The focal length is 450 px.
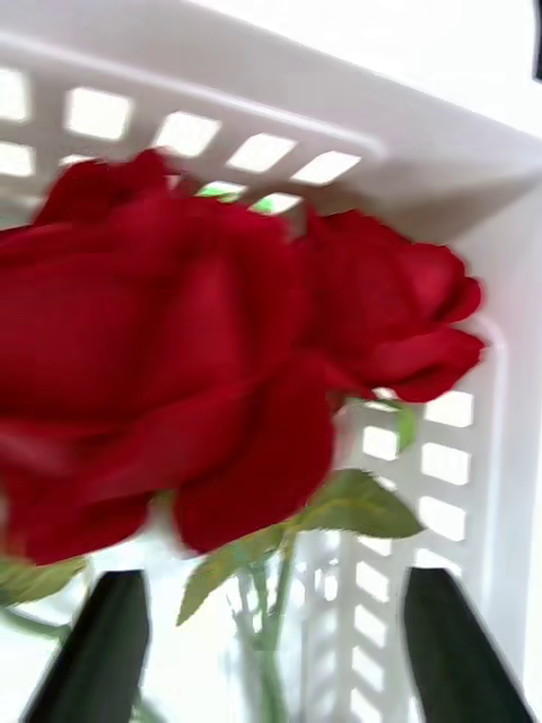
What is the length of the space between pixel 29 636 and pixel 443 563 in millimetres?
179

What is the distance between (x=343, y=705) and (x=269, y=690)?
5.6cm

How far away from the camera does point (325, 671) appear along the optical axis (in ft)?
0.83

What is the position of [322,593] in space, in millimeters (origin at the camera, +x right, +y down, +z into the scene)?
(32, 130, 250)

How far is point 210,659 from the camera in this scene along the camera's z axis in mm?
220

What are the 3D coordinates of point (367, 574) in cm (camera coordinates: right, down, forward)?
(5.5, 11.4, 23.9)

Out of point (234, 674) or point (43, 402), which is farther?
point (234, 674)

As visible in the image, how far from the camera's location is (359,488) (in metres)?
0.18

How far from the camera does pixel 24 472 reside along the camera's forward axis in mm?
108

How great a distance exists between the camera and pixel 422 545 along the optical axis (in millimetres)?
209

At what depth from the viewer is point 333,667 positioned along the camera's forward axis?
0.839 ft

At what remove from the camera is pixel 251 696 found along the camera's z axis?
232mm

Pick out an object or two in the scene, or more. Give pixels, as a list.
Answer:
- red flowers (203, 339)

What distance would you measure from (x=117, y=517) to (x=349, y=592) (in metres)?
0.19

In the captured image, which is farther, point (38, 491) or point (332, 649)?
point (332, 649)

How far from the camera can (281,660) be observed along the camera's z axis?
0.24 m

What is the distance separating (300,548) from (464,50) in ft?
1.01

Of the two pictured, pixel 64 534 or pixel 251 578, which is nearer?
pixel 64 534
